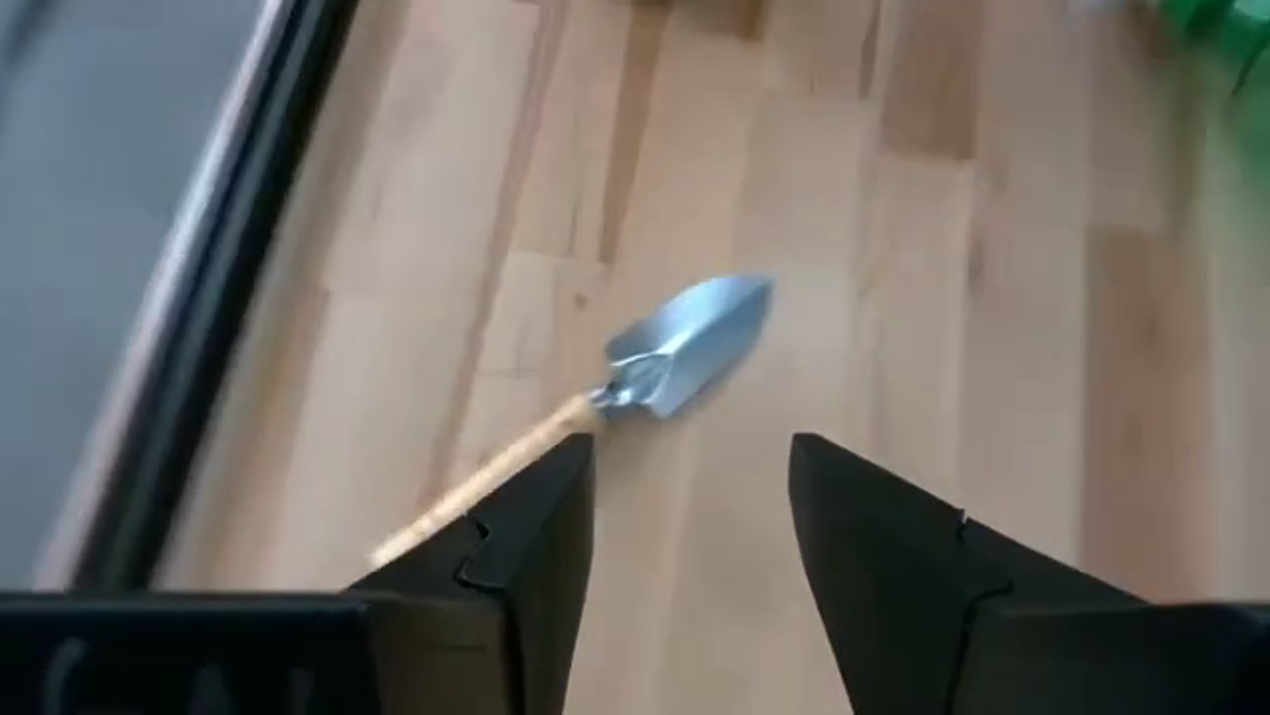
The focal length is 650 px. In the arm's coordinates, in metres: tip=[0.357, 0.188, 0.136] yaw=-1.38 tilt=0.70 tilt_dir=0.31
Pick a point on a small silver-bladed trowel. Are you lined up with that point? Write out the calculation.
Small silver-bladed trowel: at (639, 378)
Where the gripper would land if lowered straight down: (707, 537)
Gap right in the picture ≈ -0.023 m
Gap up in the picture ≈ 0.056 m
Picture right, in the arm's axes = (cos(yaw), sin(yaw)) = (cos(-1.38), sin(-1.38)) = (0.190, -0.982)
Picture up, in the arm's axes = (-sin(yaw), cos(yaw)) = (0.982, 0.190)
Move = gap right · picture right + gap up · picture up = -0.023 · (0.190, -0.982) + 0.056 · (0.982, 0.190) = (0.051, 0.033) m
Goal = tip + move = (0.357, 0.188) + (0.051, 0.033) = (0.408, 0.221) m
Distance to move = √(0.051² + 0.033²) = 0.061 m
Lined up (within 0.02 m)? 0.061 ≥ 0.02, so no
